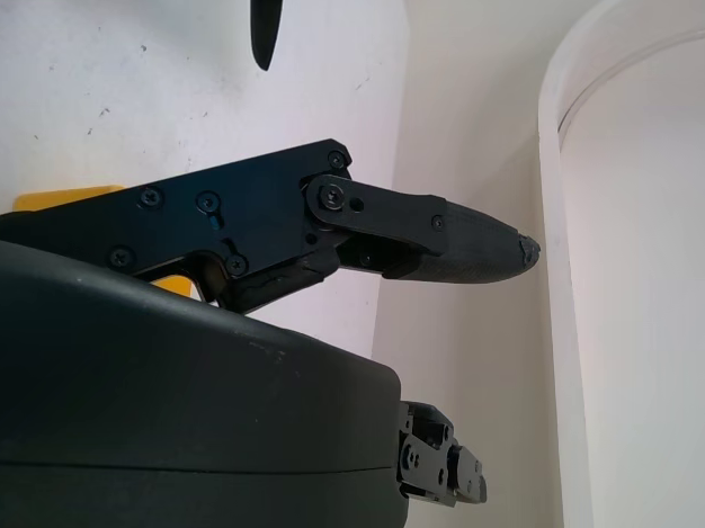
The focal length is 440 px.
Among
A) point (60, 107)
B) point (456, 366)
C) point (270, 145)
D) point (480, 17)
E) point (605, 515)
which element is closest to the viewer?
point (60, 107)

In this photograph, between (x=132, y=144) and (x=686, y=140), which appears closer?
(x=132, y=144)

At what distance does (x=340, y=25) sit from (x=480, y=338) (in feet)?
1.63

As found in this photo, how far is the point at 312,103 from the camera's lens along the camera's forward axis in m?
0.44

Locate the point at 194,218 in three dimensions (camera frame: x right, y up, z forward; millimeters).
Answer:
(-28, 8, 80)

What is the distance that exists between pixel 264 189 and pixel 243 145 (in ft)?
0.86

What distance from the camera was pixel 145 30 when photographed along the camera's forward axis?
0.790 feet

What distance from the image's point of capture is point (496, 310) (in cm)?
72.0

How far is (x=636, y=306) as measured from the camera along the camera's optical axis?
65.3 cm

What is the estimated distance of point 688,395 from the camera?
0.58 m

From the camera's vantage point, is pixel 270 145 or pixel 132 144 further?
pixel 270 145

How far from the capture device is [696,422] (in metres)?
0.56

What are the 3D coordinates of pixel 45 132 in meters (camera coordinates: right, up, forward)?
(-0.130, 0.056, 0.189)

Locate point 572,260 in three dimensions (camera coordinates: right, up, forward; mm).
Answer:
(368, 6, 727)

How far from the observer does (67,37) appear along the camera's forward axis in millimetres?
198

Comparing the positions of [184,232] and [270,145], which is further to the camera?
[270,145]

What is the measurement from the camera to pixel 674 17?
0.78 metres

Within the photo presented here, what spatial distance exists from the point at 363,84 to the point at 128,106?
41.6 cm

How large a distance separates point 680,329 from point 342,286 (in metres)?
0.49

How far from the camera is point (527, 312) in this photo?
70.5 centimetres

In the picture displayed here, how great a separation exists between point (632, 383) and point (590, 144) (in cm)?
44.9

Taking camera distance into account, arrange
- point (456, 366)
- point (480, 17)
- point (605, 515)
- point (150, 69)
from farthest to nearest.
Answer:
point (480, 17), point (456, 366), point (605, 515), point (150, 69)

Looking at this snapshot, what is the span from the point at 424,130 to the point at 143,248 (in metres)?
0.87
